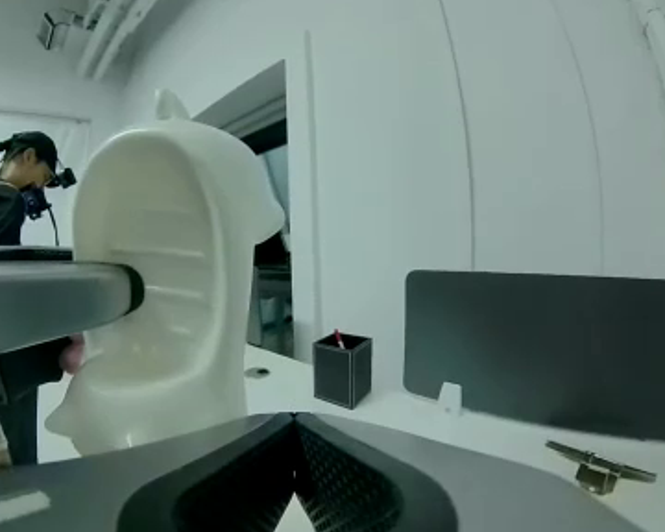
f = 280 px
(1) Work out how far the surface at (540, 255) is from the surface at (290, 47).
Solution: 995 millimeters
(2) Work out how far the surface at (276, 69) is from the surface at (348, 405).
Solution: 1099 millimeters
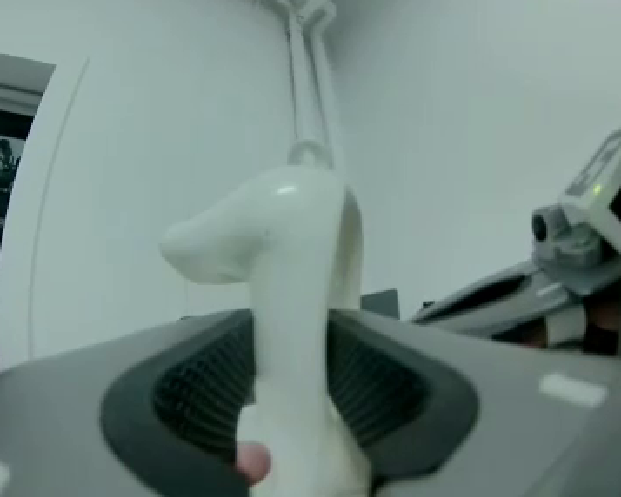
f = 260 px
(3) Work out how far the surface at (46, 192) is from the surface at (162, 75).
Solution: 561 millimeters
(4) Work out how far the surface at (94, 141) is from the surface at (280, 6).
Solution: 1309 millimeters
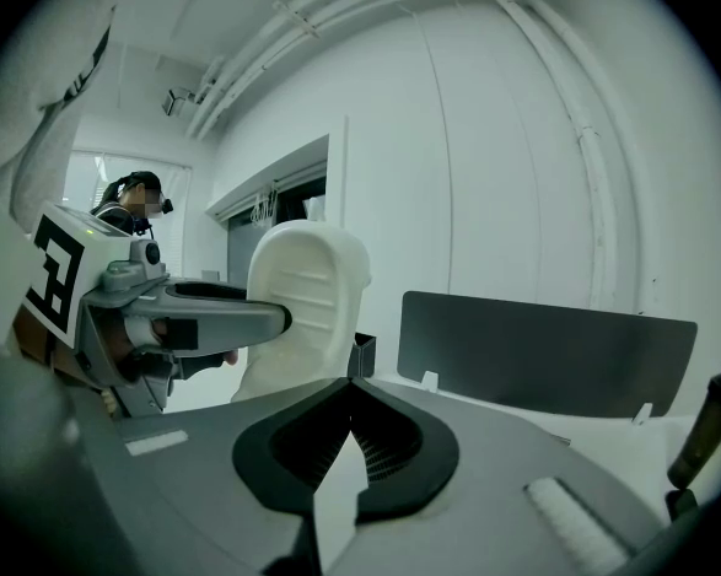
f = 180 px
(5) Work out how far the surface at (509, 295) is from the surface at (431, 248).
Solution: 292 millimeters
(6) Work out how far the surface at (371, 119) is from the surface at (444, 348).
Solution: 928 millimeters
